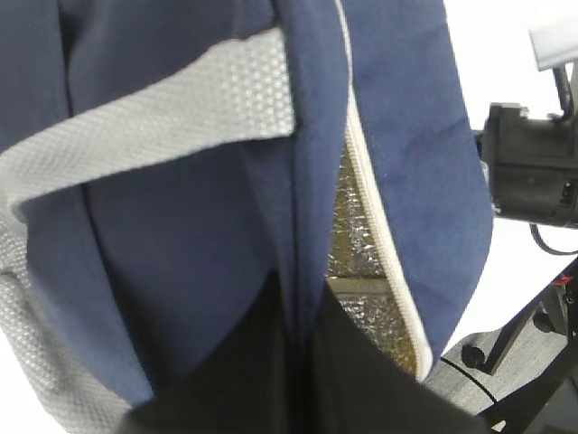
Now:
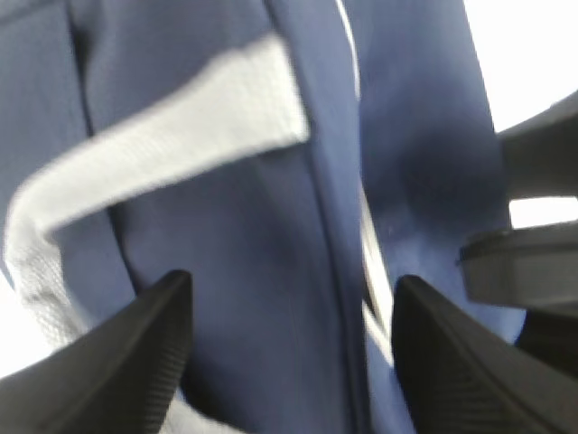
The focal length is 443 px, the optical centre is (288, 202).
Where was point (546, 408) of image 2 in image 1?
on the gripper
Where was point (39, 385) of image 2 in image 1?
on the gripper
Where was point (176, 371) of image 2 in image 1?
on the gripper
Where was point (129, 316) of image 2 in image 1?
on the gripper
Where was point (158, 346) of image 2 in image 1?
on the gripper
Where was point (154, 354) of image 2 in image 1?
on the gripper
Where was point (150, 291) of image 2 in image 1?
on the gripper
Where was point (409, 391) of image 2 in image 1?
on the gripper
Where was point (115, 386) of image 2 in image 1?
on the gripper
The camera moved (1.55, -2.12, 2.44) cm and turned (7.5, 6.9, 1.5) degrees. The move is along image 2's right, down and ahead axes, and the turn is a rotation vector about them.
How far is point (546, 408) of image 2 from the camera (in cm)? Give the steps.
Same point in image 1: it moves with the camera, so can't triangulate
Depth by eye ≈ 6.2 cm
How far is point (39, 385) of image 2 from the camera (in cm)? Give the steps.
Same point in image 1: it moves with the camera, so can't triangulate
Depth by eye ≈ 6.5 cm
